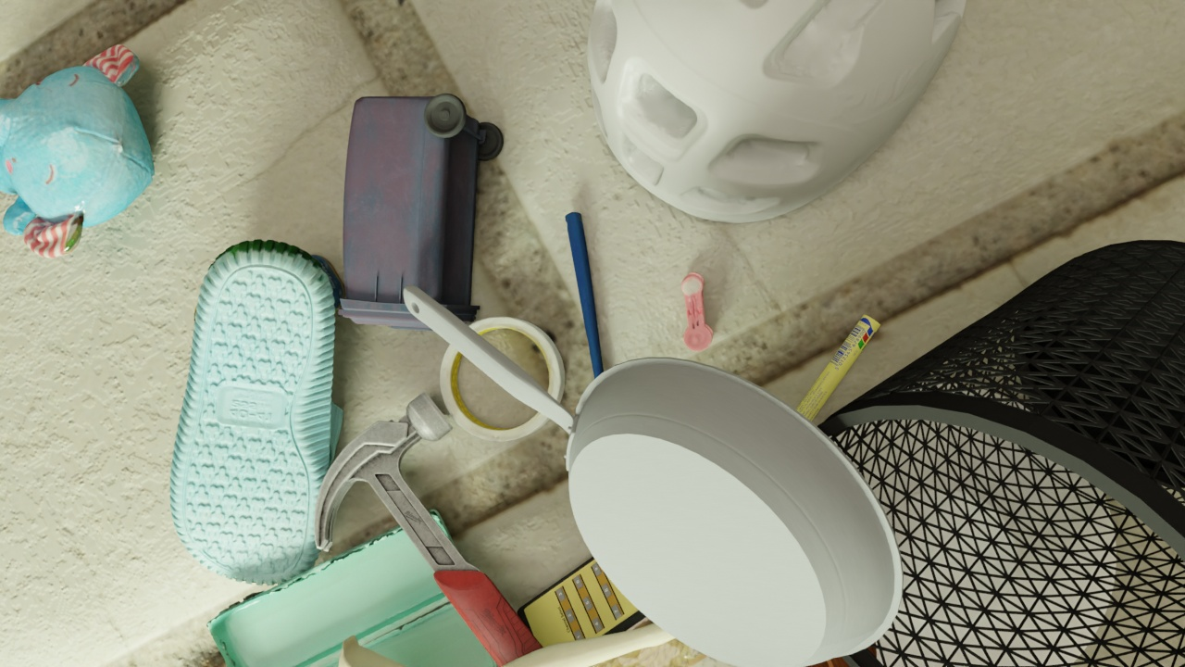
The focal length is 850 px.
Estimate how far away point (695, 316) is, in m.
0.60
